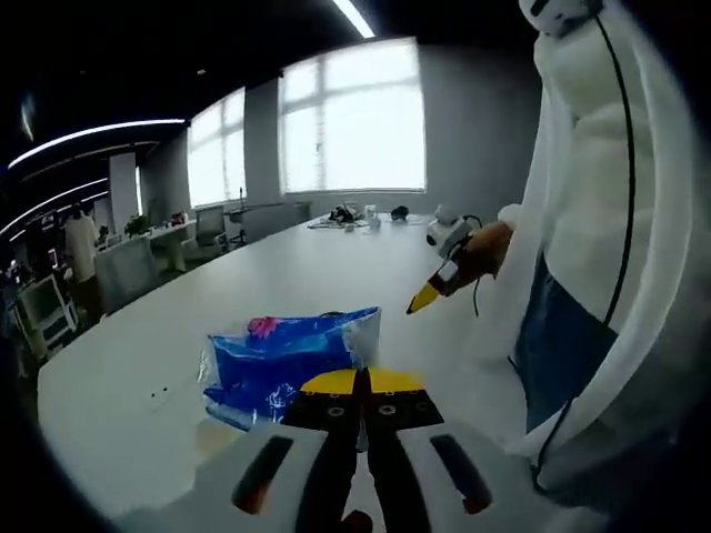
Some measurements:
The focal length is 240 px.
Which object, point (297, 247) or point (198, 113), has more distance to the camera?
Point (198, 113).
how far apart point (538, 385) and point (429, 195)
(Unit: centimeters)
217.6 centimeters.
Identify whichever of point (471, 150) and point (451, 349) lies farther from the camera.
Point (471, 150).
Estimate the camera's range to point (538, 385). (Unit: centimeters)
19.5 centimeters.
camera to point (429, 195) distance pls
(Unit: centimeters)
216.7 centimeters.
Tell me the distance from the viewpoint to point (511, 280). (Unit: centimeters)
27.7 centimeters.
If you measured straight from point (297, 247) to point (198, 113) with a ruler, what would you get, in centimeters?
396.3 centimeters.
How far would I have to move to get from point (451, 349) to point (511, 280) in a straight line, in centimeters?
18.9 centimeters.
